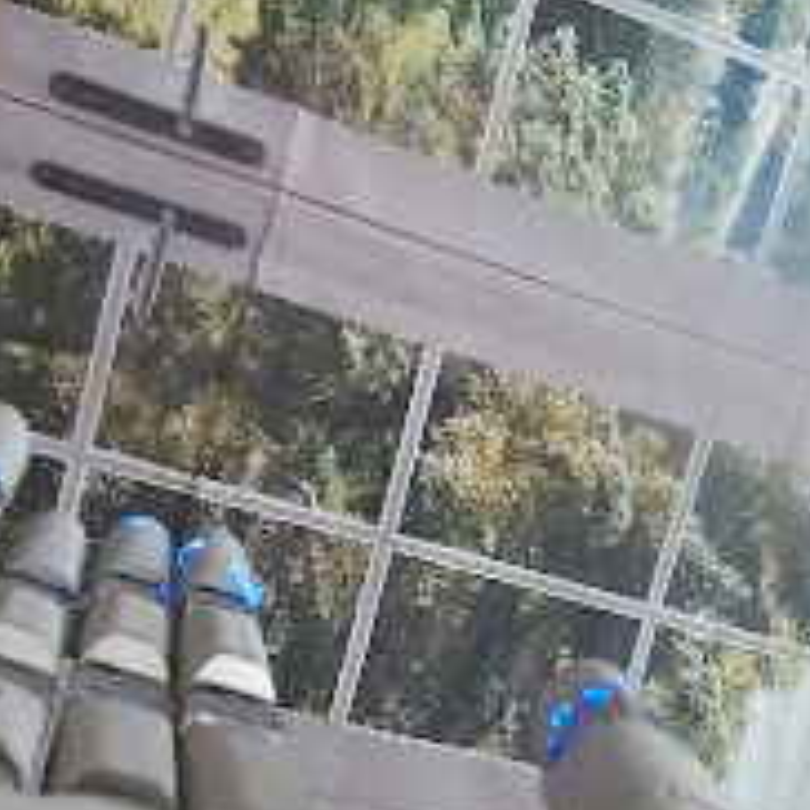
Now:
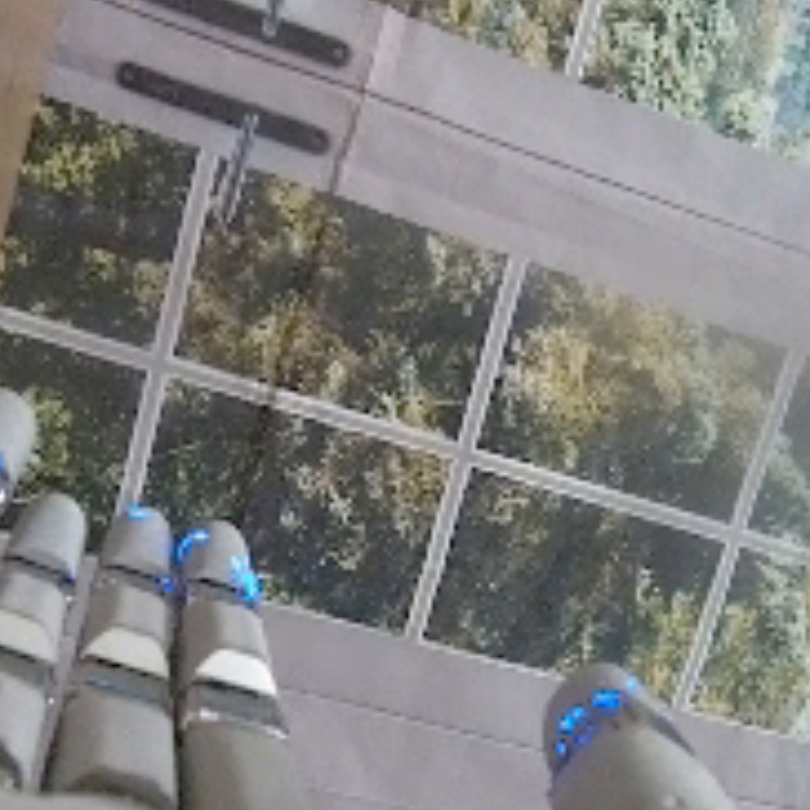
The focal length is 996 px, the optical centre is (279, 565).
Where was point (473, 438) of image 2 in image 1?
[394, 523]
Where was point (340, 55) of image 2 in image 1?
[254, 154]
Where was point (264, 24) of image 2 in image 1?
[179, 124]
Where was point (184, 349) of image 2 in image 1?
[103, 439]
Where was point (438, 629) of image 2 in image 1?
[362, 712]
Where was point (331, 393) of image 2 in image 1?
[252, 482]
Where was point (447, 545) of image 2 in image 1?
[370, 628]
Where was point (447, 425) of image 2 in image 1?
[367, 510]
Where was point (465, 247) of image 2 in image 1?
[380, 337]
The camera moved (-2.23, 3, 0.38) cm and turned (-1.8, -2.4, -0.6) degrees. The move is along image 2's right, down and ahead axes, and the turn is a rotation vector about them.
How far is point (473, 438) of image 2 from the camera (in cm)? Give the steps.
Match in image 1: (394, 523)
Lens distortion: small, but non-square pixels can throw off triangulation
Estimated depth ~ 62.5 cm
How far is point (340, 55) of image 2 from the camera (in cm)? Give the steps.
Match in image 1: (254, 154)
Lens distortion: small, but non-square pixels can throw off triangulation
Estimated depth ~ 57.2 cm
